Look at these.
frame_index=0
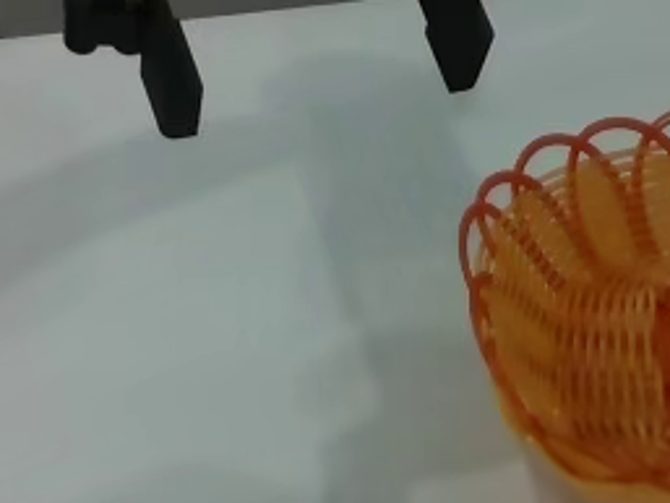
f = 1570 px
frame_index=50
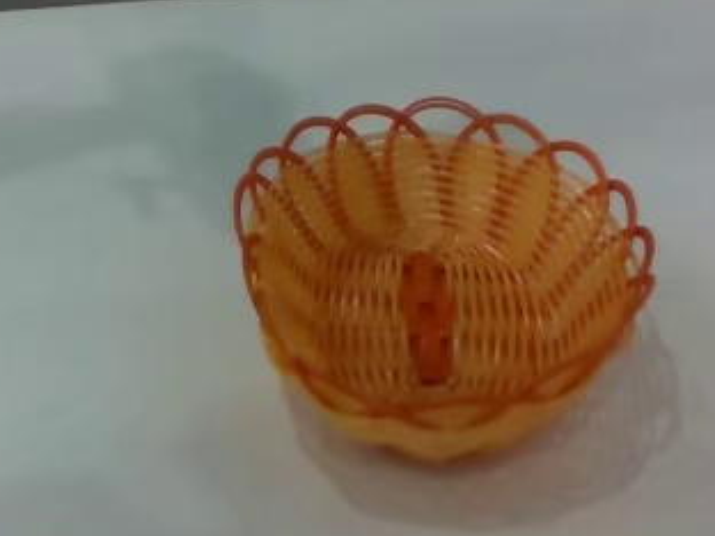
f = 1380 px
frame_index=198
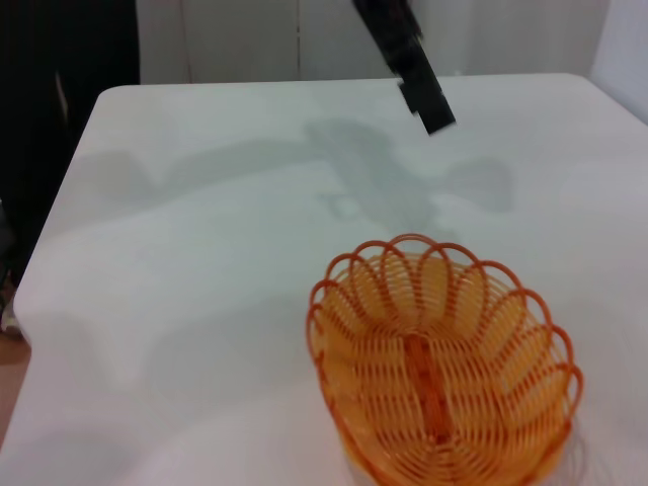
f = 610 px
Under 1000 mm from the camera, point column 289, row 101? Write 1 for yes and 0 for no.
1
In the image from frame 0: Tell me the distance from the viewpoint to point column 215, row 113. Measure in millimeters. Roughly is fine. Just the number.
695
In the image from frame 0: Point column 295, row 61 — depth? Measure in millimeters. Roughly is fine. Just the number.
738
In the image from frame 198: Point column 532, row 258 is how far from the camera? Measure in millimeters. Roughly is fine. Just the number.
502
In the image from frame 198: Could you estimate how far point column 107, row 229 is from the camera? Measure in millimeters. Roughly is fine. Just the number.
507
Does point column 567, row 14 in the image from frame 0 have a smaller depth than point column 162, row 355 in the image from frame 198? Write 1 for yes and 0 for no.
0
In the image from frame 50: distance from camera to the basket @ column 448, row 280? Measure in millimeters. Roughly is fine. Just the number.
539
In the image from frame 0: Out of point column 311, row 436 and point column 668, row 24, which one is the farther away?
point column 668, row 24
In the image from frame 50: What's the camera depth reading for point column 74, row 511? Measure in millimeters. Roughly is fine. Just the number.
433
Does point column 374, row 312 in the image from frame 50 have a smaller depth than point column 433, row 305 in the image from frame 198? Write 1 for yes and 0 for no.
0
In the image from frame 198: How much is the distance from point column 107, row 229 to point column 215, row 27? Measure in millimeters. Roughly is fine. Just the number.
1147
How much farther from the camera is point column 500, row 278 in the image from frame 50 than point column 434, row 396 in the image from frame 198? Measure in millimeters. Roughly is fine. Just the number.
189
